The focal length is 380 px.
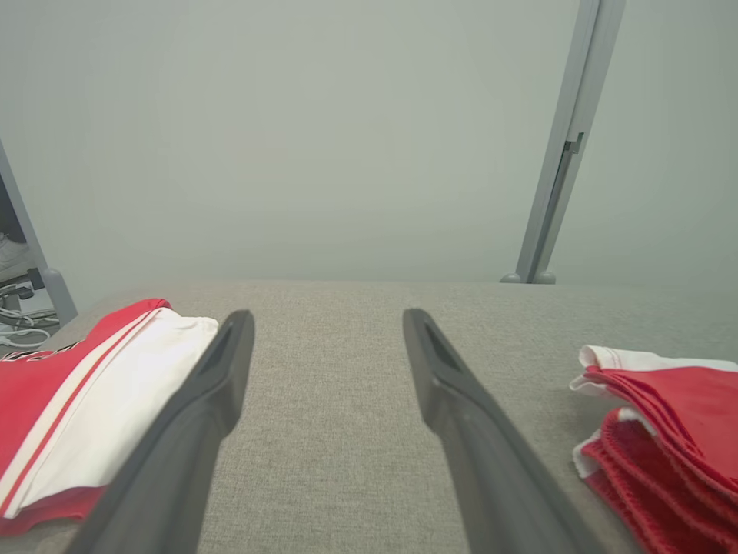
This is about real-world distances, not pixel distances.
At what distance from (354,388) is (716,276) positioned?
89.2 cm

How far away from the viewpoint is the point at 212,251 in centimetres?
73.3

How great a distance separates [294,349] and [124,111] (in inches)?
22.42

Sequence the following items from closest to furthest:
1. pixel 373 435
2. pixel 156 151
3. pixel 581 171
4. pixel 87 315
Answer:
pixel 373 435 < pixel 87 315 < pixel 156 151 < pixel 581 171

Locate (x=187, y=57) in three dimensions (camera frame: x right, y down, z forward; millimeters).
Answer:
(-287, -350, 582)

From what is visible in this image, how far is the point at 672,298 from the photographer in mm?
446

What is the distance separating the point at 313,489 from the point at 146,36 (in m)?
0.690

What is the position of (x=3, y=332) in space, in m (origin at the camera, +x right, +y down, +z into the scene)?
(-0.989, 0.149, 0.906)

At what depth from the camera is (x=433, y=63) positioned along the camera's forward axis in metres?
0.607

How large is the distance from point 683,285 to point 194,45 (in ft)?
3.340

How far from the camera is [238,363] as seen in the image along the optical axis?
0.083 m

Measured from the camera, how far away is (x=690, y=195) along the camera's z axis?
0.721 m

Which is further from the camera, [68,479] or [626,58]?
[626,58]

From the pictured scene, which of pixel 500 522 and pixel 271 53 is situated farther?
pixel 271 53

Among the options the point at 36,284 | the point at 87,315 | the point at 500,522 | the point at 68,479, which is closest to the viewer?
the point at 500,522

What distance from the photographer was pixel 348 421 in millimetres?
252

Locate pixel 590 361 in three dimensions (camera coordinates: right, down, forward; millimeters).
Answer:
(155, 59, 272)

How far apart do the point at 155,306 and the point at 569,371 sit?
1.126 ft

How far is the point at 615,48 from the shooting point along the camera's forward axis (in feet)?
2.004

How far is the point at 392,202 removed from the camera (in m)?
0.704

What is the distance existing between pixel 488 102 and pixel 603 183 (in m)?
0.265

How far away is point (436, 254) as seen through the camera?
0.756m

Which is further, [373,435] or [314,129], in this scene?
[314,129]
